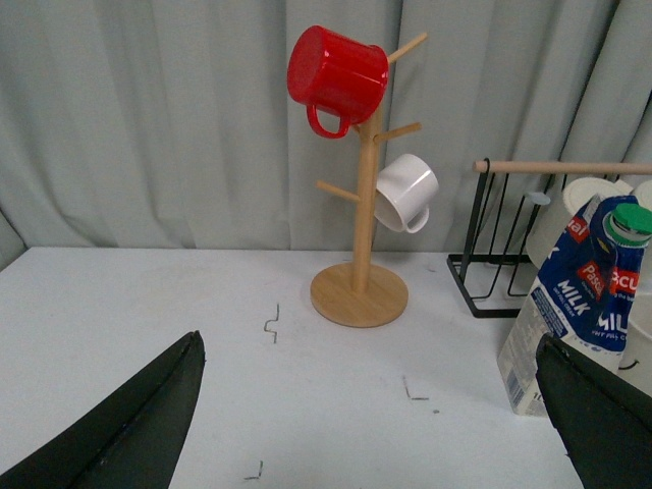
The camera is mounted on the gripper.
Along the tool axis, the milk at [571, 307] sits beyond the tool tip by 18.8 centimeters.
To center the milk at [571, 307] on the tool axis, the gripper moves 19.4 centimeters to the right and 13.8 centimeters down.
